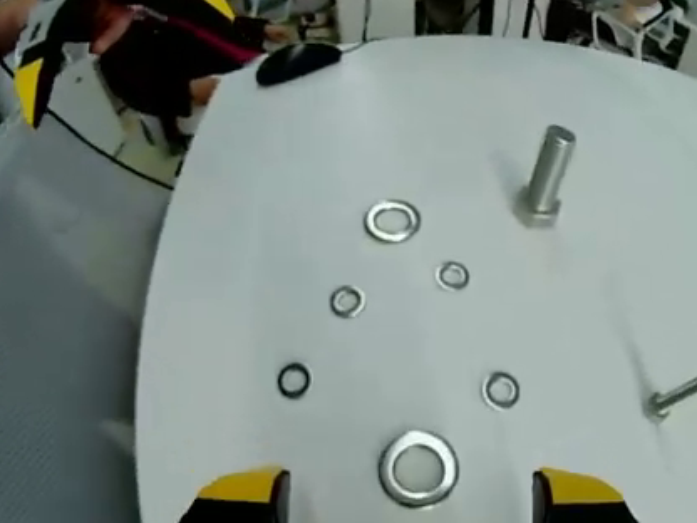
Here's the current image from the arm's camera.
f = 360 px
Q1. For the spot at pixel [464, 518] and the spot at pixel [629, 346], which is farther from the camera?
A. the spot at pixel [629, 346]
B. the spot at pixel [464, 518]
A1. A

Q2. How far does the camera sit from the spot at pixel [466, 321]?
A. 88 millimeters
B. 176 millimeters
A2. B

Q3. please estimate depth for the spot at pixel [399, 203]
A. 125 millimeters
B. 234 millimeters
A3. B

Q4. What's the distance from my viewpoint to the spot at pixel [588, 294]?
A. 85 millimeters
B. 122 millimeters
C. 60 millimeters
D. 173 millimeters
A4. D

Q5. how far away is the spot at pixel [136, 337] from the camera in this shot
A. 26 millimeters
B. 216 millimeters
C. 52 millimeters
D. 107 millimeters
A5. B

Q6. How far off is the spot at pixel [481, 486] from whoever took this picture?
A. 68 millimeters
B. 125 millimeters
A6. B

